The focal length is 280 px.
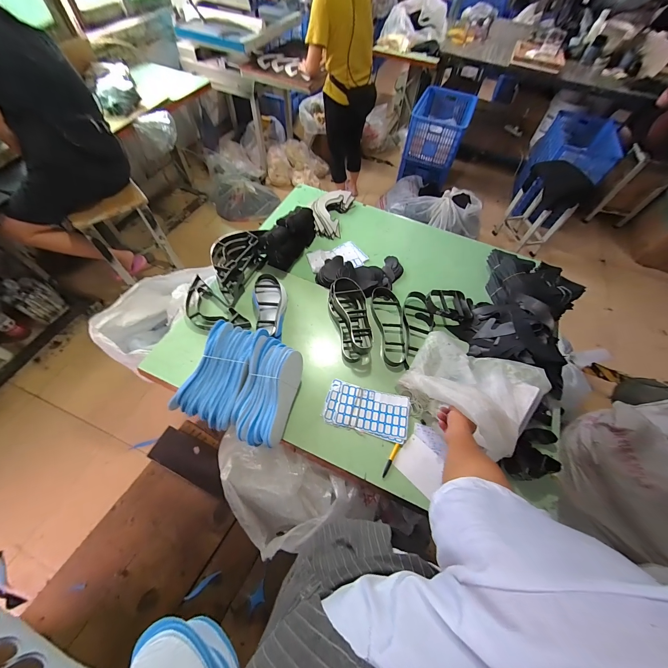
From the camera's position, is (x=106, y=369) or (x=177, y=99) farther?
(x=177, y=99)

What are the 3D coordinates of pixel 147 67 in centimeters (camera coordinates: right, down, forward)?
(-111.9, -160.0, 168.9)

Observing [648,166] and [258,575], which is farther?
[648,166]

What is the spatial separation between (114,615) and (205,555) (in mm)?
304

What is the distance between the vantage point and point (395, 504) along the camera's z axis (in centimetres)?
75.8

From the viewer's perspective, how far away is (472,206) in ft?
5.458

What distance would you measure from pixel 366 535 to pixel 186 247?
2.312 m

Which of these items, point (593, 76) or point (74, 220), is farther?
point (593, 76)

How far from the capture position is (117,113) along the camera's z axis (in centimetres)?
144.8

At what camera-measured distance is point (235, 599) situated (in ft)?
3.377

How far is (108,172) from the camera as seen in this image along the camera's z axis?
128.7cm

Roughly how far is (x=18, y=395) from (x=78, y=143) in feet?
4.164

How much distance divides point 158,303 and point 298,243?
643 millimetres

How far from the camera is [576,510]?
3.697ft

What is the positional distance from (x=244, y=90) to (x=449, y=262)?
1786 mm

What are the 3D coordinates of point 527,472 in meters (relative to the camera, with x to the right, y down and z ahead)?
(0.468, 0.336, 0.682)

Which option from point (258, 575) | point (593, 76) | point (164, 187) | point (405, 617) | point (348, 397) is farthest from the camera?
point (164, 187)

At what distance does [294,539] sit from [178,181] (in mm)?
2526

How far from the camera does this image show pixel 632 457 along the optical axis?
3.484 feet

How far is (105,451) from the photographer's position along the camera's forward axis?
4.440ft

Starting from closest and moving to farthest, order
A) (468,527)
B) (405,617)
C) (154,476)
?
(405,617) → (468,527) → (154,476)

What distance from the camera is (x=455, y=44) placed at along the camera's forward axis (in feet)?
6.451

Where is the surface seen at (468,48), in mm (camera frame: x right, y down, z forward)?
(915, -1944, 1914)
